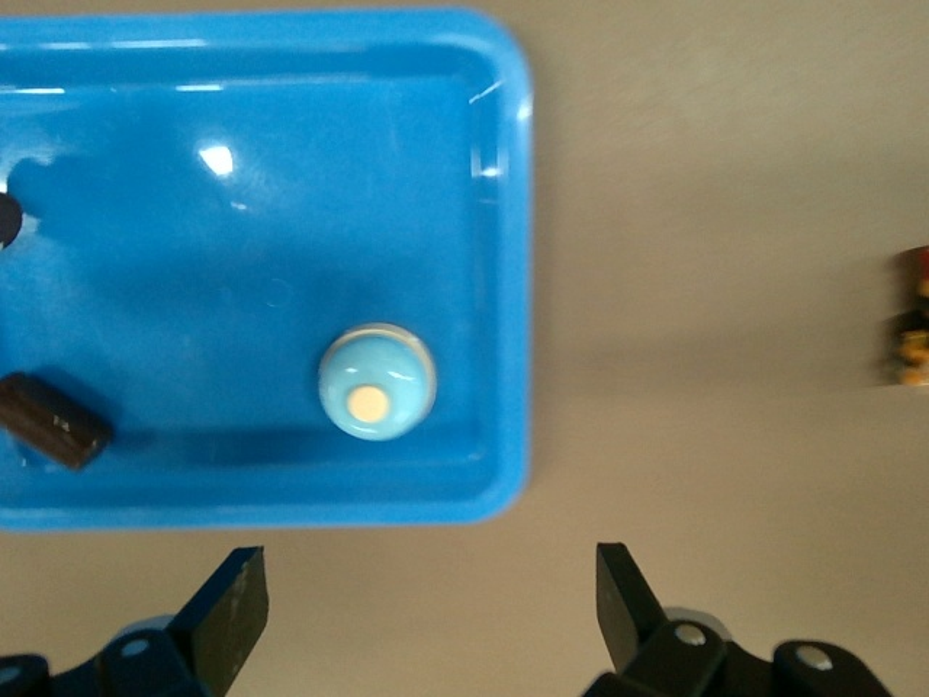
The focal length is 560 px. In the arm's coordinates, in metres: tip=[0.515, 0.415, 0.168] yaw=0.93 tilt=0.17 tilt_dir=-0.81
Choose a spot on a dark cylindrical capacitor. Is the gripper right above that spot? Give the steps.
Dark cylindrical capacitor: at (55, 418)
Spot straight below the gripper: (454, 372)
Gap right in the image: about -0.221 m
Gap up in the image: about -0.018 m
Image right, in the arm's axes = (cos(yaw), sin(yaw)) = (cos(0.93), sin(0.93)) = (0.598, 0.802)
Image up, in the arm's axes = (-sin(yaw), cos(yaw)) = (-0.802, 0.598)
Move = gap right * image right + gap up * image up = -0.221 * (0.598, 0.802) + (-0.018) * (-0.802, 0.598) = (-0.118, -0.188) m
Goal = tip + move = (0.515, 0.415) + (-0.118, -0.188) = (0.397, 0.227) m
Length of the move = sqrt((-0.118)^2 + (-0.188)^2) = 0.222 m
Lined up (within 0.02 m)? 0.222 >= 0.02, so no
